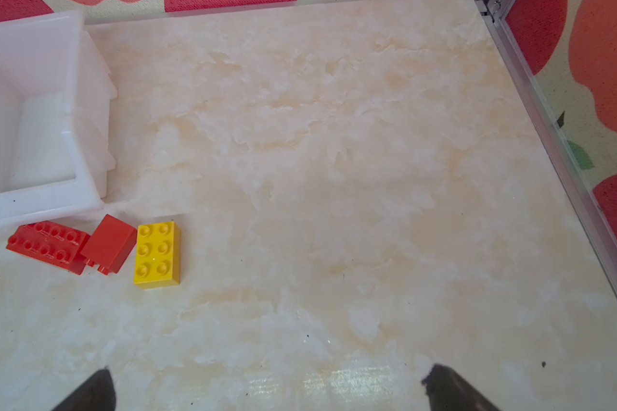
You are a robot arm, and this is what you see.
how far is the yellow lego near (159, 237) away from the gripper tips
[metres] Looks like 0.206 metres.
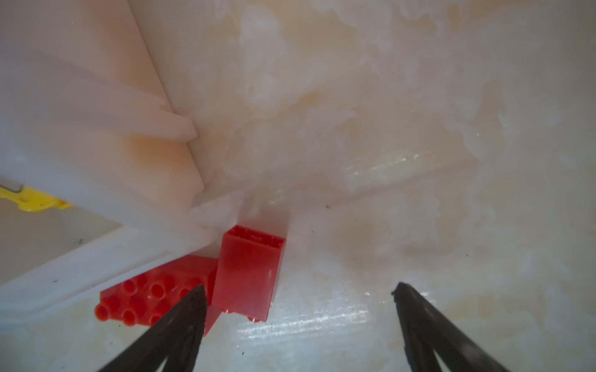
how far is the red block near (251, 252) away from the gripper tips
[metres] Looks like 0.031 metres.
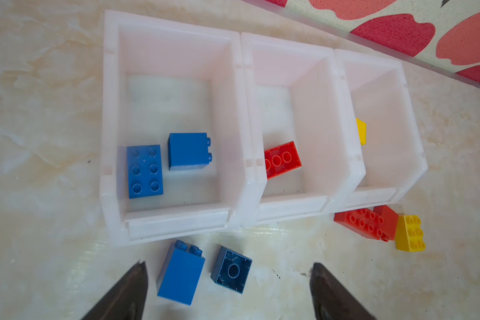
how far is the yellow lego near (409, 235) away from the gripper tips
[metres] Looks like 0.345 metres.
